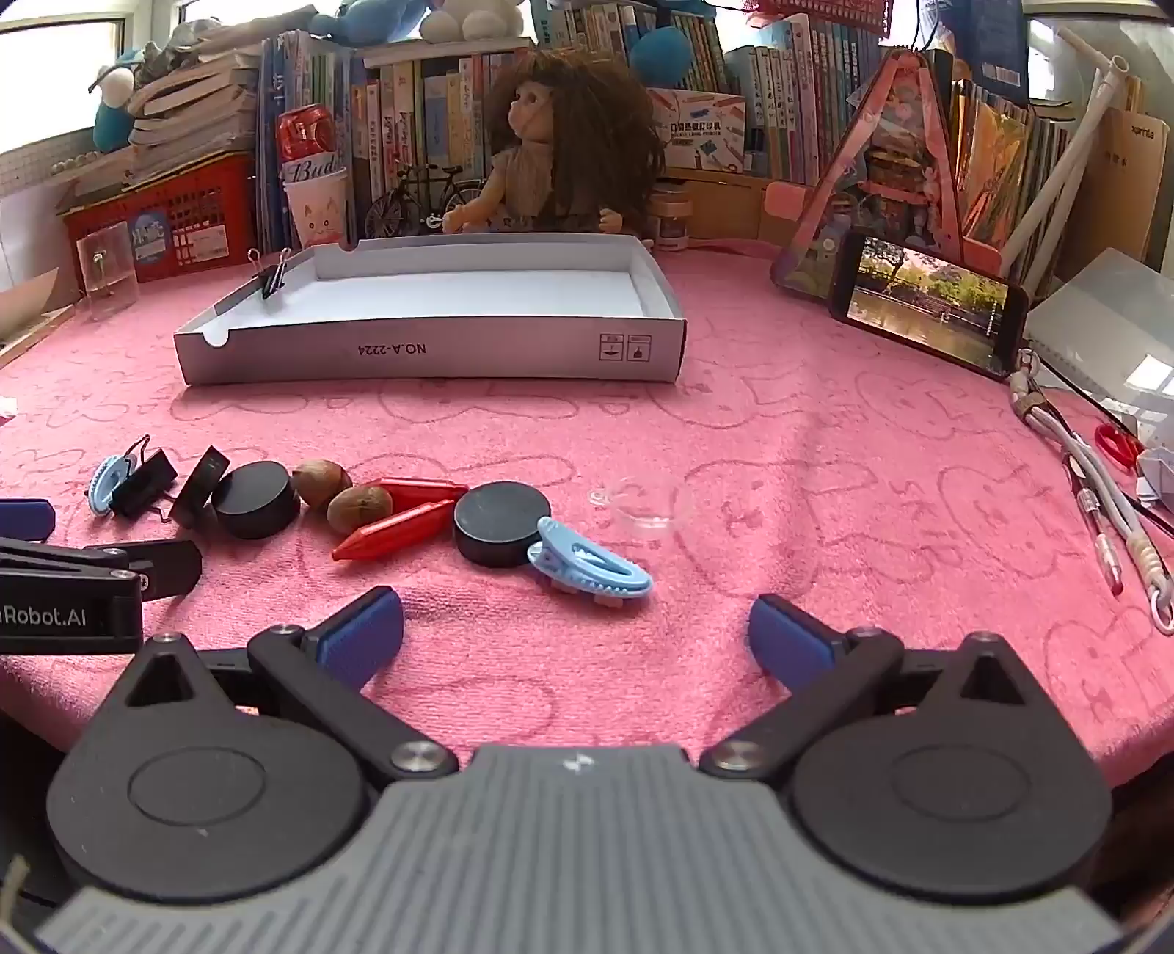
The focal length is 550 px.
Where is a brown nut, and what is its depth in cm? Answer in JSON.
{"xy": [356, 508], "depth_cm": 17.6}
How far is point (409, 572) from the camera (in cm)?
17.0
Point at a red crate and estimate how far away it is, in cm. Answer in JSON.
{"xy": [189, 223], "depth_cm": 52.9}
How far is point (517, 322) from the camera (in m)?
0.26
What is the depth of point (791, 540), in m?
0.19
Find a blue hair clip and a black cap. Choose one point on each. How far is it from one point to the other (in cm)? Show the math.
Blue hair clip: at (569, 558), depth ≈ 16.0 cm
Black cap: at (495, 518), depth ≈ 17.8 cm
Difference across the image ≈ 2.6 cm
Depth difference = 17.8 - 16.0 = 1.8 cm
Straight-line distance = sqrt(difference across the image^2 + depth difference^2) = sqrt(2.6^2 + 1.8^2) = 3.2 cm
